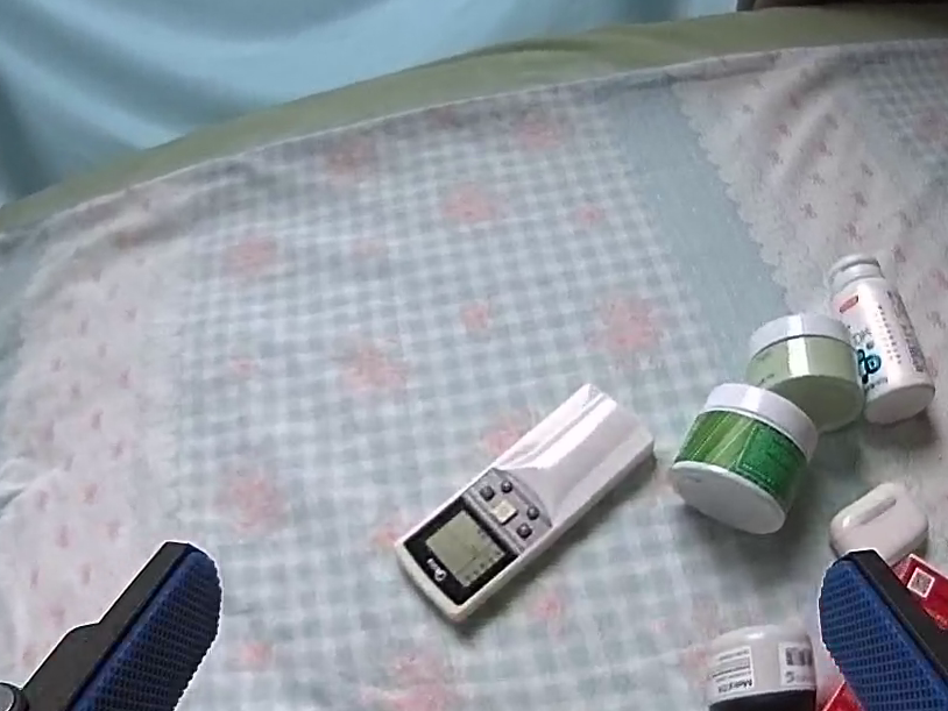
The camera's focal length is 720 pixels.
<question>To bring the white remote near (525, 500) into the middle of the view after focusing on the white pill bottle near (888, 354), should I tell the operator to pan right or left?</question>
<answer>left</answer>
<question>If someone meant to list the green-lidded jar near (745, 448) and the white remote near (525, 500) from left to right but mistakenly went right to left, which would they name first, the green-lidded jar near (745, 448) or the white remote near (525, 500)?</question>
<answer>the green-lidded jar</answer>
<question>Cutting a strip off one side of this photo to lose the green-lidded jar near (745, 448) but keep the white pill bottle near (888, 354), which side should I cut, right or left?</question>
<answer>left</answer>
